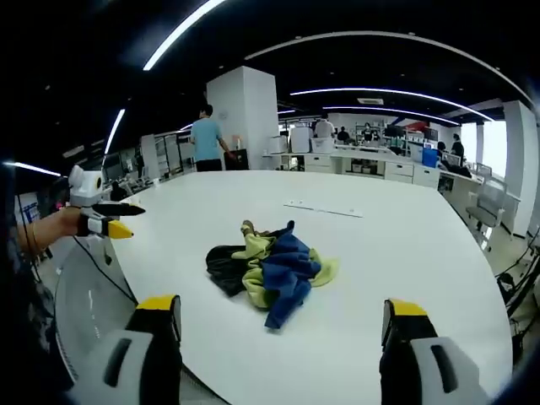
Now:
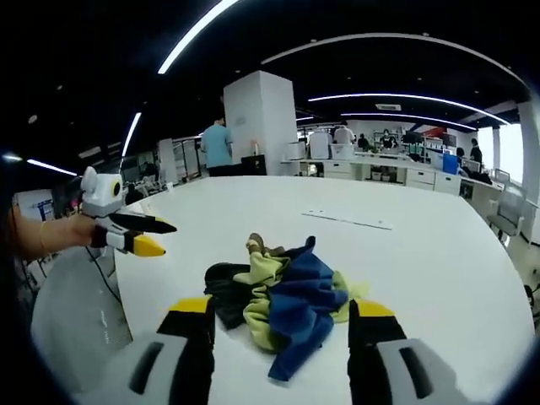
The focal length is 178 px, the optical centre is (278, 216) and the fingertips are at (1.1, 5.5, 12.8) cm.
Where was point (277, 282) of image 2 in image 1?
[267, 256]
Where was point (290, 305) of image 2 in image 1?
[277, 271]
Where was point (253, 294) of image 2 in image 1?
[249, 265]
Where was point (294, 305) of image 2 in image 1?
[280, 271]
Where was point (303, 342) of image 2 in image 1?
[289, 297]
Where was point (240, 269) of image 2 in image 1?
[236, 249]
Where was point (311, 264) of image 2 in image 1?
[292, 242]
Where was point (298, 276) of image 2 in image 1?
[282, 250]
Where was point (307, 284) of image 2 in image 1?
[289, 256]
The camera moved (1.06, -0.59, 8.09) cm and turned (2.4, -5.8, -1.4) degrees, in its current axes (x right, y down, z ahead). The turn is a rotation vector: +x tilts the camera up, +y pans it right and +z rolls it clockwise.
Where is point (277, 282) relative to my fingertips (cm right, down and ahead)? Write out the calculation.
In image 1: (267, 256)
Lens distortion: too large to triangulate
Depth ≈ 23.1 cm
Right of the camera ≈ -0.1 cm
Down from the camera ≈ 9.0 cm
Offset = (right, down, depth) − fingertips = (-0.1, 9.0, 23.1) − (1.1, 5.5, 12.8) = (-1.2, 3.5, 10.3) cm
Is that point where the fingertips would close? no
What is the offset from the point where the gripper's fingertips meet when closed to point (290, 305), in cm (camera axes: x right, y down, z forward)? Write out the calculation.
In image 1: (277, 271)
Lens distortion: too large to triangulate
Depth ≈ 19.2 cm
Right of the camera ≈ 1.4 cm
Down from the camera ≈ 10.5 cm
Offset = (right, down, depth) − fingertips = (1.4, 10.5, 19.2) − (1.1, 5.5, 12.8) = (0.3, 5.0, 6.4) cm
Is that point where the fingertips would close? no
